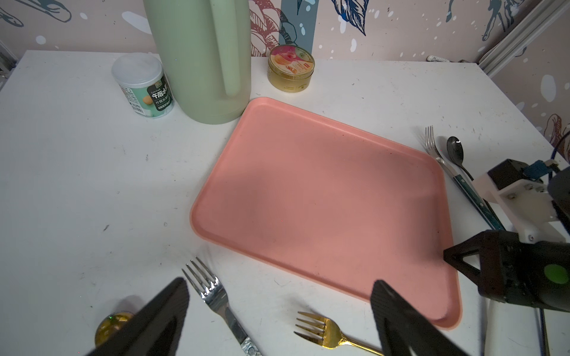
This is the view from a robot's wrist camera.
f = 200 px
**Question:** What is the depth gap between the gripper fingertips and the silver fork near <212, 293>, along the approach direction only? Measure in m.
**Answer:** 0.091m

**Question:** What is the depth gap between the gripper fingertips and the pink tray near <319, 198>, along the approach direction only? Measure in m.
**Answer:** 0.205m

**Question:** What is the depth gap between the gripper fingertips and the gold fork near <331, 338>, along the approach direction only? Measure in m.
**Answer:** 0.066m

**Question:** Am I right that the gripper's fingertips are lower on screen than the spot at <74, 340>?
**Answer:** no

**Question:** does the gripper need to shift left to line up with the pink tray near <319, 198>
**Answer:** no

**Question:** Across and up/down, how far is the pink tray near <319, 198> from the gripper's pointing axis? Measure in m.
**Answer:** right by 0.060m, then down by 0.087m

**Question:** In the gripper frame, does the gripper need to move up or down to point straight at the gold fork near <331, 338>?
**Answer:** down

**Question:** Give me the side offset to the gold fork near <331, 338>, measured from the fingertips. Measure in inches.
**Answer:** right by 2.3in

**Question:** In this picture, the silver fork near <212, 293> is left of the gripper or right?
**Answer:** left

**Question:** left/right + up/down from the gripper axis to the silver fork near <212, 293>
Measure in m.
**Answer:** left by 0.083m, then down by 0.139m

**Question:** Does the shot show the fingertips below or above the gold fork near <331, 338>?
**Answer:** above

